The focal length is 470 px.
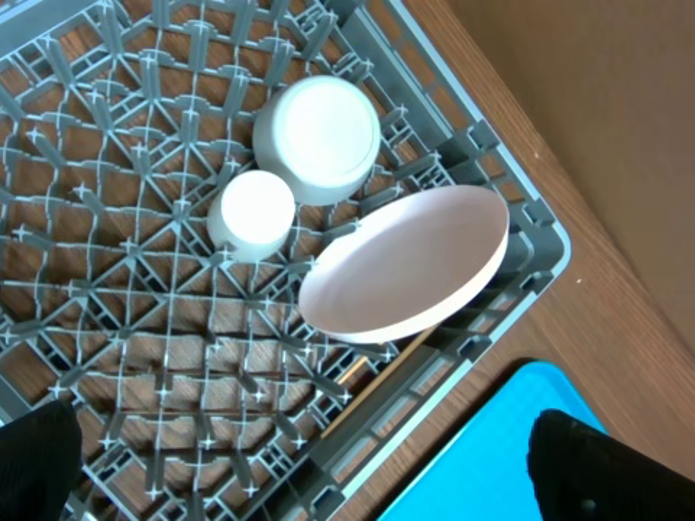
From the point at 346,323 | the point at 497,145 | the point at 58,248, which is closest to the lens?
the point at 346,323

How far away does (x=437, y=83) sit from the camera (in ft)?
1.484

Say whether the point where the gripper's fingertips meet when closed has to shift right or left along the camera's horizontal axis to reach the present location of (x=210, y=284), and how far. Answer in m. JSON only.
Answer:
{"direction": "left", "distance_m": 0.124}

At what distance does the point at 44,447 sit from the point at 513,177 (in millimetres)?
457

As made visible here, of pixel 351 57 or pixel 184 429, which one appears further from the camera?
pixel 351 57

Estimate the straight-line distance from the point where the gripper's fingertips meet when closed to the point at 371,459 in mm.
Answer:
328

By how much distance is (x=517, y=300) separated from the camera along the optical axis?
1.520ft

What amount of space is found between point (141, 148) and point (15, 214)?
0.126 meters

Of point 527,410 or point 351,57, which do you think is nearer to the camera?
point 351,57

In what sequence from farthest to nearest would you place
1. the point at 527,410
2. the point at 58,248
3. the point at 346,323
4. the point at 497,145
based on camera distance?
the point at 527,410 → the point at 497,145 → the point at 58,248 → the point at 346,323

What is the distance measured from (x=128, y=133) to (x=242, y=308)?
19.9cm

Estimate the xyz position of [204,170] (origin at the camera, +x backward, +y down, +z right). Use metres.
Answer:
(-0.450, -0.088, -0.140)

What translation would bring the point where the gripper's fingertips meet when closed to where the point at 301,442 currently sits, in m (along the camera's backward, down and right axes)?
(-0.361, 0.143, -0.036)

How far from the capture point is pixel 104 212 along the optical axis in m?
0.420

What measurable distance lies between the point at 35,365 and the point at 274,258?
23.6 centimetres

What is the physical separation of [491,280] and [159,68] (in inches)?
16.11

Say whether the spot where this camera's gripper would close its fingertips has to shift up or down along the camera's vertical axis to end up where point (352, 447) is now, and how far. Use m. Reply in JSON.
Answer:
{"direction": "down", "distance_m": 0.133}

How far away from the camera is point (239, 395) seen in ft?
1.477

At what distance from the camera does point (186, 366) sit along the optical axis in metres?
0.434

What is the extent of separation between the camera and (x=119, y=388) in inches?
16.17

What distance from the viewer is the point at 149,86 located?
42.3cm

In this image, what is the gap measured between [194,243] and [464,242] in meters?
0.246

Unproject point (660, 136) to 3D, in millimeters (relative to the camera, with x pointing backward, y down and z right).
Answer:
(-508, -127, 320)

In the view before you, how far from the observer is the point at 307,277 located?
0.442 meters

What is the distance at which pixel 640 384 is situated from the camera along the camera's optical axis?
642 millimetres

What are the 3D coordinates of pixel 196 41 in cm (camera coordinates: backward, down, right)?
(-43.1, -20.6, -14.3)

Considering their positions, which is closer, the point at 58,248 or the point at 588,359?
the point at 58,248
